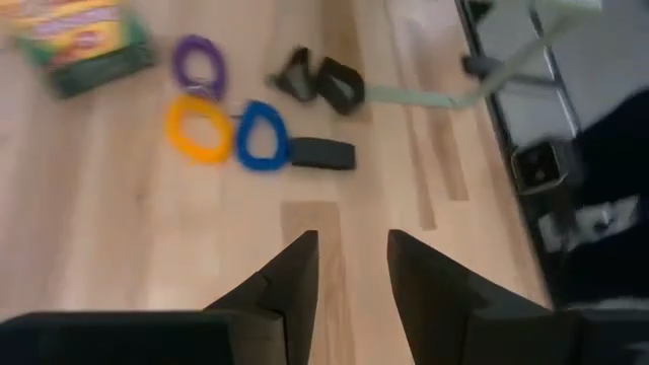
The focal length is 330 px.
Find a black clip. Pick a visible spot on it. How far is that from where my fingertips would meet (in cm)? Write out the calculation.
Where the fingertips would meet: pixel (357, 243), depth ~ 11.0 cm
Black clip: pixel (321, 154), depth ~ 26.1 cm
Ahead = object depth - fingertip depth = 26.1 - 11.0 = 15.1 cm
Right of the fingertips ~ -1.4 cm
Down from the fingertips ~ -4.4 cm
Straight-line distance = sqrt(ahead**2 + right**2 + down**2) = sqrt(15.1**2 + (-1.4)**2 + (-4.4)**2) = 15.8 cm
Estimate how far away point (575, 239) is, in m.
0.293
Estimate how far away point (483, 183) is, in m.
0.314
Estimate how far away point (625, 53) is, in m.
2.078
